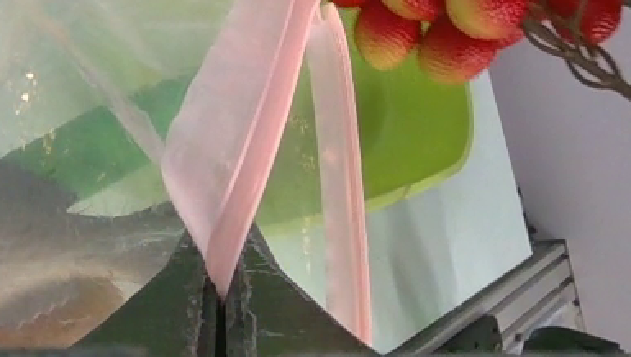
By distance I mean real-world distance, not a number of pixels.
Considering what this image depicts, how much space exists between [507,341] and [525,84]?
312 millimetres

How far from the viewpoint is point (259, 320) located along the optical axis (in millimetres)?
89

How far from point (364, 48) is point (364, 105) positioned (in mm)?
250

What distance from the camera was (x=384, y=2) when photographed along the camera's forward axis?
37.0cm

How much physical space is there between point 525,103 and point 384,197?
1.443 ft

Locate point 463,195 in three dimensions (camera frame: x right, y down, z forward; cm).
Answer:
(15.0, 1.7, 75.9)

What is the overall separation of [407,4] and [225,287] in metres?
0.282

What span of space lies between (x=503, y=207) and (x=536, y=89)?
164 mm

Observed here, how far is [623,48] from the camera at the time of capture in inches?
32.11

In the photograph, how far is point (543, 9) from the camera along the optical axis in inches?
13.86

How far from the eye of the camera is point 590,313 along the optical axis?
35.97 inches

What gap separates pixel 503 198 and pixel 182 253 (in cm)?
74.4

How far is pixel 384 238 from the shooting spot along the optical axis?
0.647 m

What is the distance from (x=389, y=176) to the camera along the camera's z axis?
0.559m

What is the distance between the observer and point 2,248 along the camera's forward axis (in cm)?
28.1

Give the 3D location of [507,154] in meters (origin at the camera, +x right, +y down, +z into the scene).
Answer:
(0.219, -0.029, 0.851)

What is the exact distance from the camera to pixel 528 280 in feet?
2.719

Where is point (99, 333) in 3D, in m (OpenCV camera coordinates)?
(-0.026, 0.018, 0.082)
